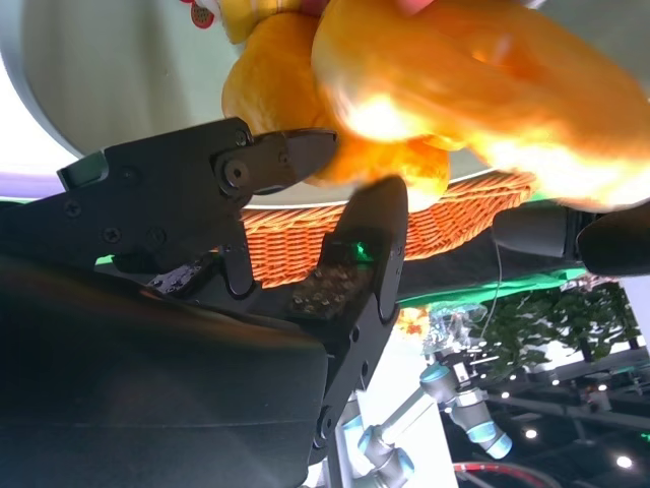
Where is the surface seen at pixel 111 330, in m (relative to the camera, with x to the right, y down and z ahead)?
(-0.038, 0.015, 0.068)

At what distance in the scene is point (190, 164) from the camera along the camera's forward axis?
0.10 m

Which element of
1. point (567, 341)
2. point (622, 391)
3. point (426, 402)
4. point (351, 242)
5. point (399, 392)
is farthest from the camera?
point (622, 391)

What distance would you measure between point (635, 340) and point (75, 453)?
4.86m

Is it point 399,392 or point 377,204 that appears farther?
point 399,392

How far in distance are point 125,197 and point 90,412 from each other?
50mm

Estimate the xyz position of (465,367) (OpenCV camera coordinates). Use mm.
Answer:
(371, 343, 1085)

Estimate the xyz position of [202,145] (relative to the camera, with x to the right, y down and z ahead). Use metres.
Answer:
(-0.035, -0.026, 0.107)

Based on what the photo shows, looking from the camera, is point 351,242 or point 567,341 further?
point 567,341

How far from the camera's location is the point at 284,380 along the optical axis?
9.1 centimetres

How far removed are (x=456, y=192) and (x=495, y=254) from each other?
0.73 m

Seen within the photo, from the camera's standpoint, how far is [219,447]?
7.9 cm

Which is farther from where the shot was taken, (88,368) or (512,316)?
(512,316)

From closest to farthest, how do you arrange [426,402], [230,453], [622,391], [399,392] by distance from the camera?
1. [230,453]
2. [426,402]
3. [399,392]
4. [622,391]

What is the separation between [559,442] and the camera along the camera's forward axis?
503.2 cm

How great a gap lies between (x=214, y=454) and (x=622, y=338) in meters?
4.73

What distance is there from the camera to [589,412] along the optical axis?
5.05m

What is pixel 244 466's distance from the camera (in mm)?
85

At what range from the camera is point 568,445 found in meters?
4.88

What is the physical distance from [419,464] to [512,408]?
454.3 centimetres

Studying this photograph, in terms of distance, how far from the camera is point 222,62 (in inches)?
7.45

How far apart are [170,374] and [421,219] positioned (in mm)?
379

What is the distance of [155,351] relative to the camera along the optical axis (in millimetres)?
71
